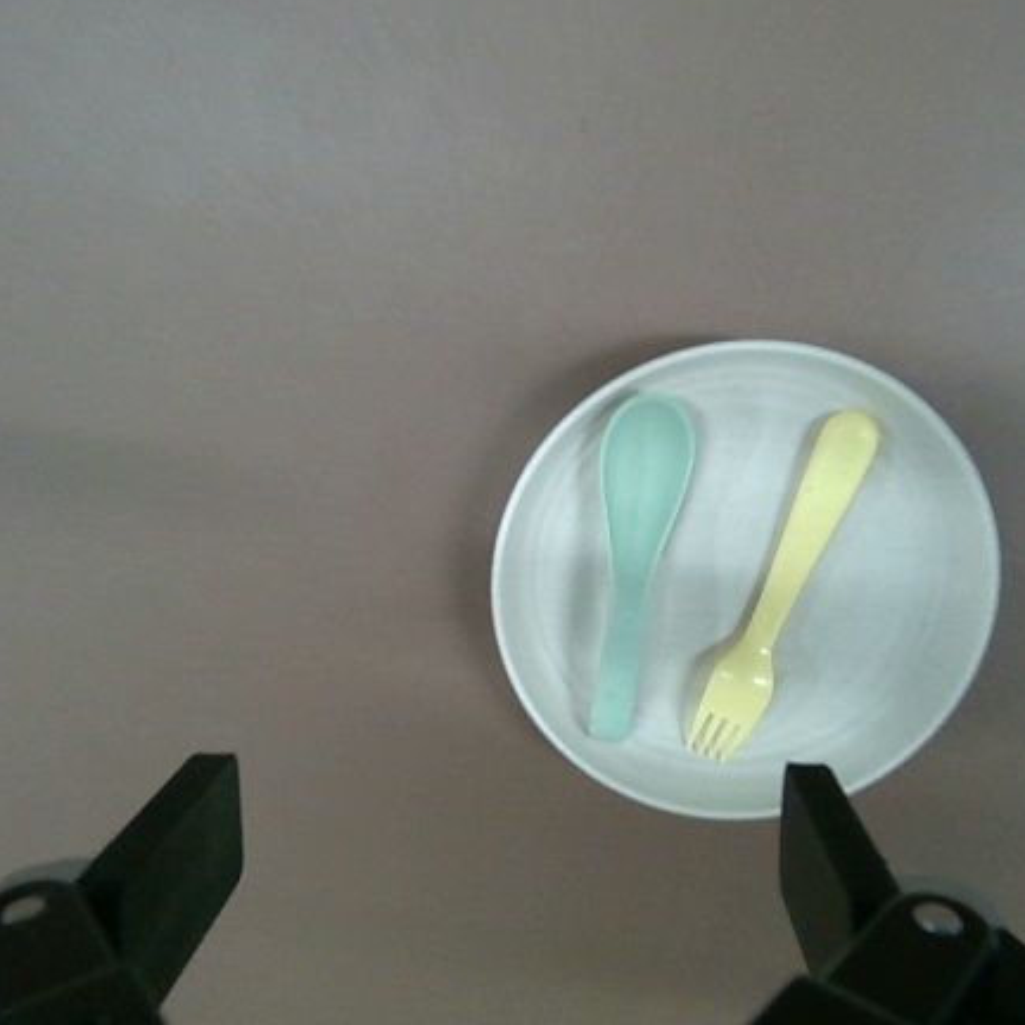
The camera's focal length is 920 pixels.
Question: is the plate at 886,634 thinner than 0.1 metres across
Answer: No

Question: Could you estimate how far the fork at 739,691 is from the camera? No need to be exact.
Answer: 0.38 metres

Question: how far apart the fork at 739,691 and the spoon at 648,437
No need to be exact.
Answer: 0.11 metres

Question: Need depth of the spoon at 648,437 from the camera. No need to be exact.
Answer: 0.36 metres

